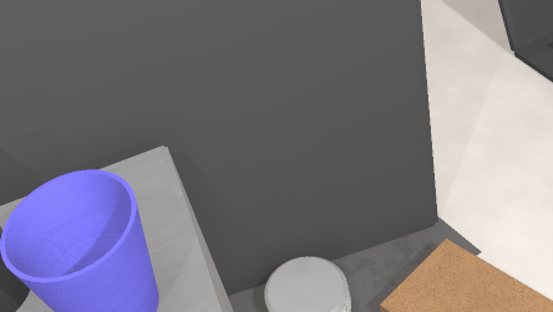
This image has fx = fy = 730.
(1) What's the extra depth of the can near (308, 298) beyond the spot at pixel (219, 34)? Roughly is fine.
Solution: Roughly 162 millimetres.
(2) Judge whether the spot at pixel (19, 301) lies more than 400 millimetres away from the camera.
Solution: yes
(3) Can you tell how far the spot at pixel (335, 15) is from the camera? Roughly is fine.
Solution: Around 607 millimetres.
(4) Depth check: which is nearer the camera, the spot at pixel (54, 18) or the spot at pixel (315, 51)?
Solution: Looks like the spot at pixel (54, 18).
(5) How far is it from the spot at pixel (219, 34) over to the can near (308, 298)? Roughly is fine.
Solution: Roughly 300 millimetres.
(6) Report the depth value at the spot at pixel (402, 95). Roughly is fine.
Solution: 687 millimetres.
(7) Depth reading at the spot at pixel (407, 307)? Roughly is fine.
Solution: 730 millimetres or so.
